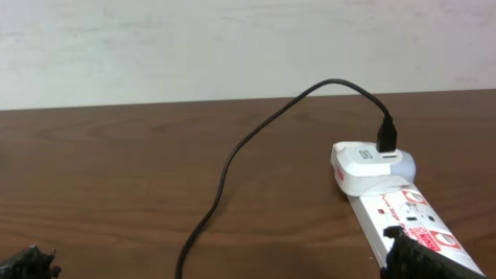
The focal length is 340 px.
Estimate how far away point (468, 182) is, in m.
0.366
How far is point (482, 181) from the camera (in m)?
0.366
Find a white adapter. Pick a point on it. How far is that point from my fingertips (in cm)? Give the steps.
Where the fingertips would meet: at (207, 276), depth ≈ 9.5 cm
White adapter: at (374, 173), depth ≈ 32.0 cm
Forward = object depth - fingertip depth = 32.0 - 9.5 = 22.5 cm
Right of the fingertips ≈ 15.8 cm
Down from the fingertips ≈ -1.4 cm
Distance = √(forward² + right² + down²) = √(22.5² + 15.8² + (-1.4)²) = 27.5 cm
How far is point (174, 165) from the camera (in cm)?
44.5
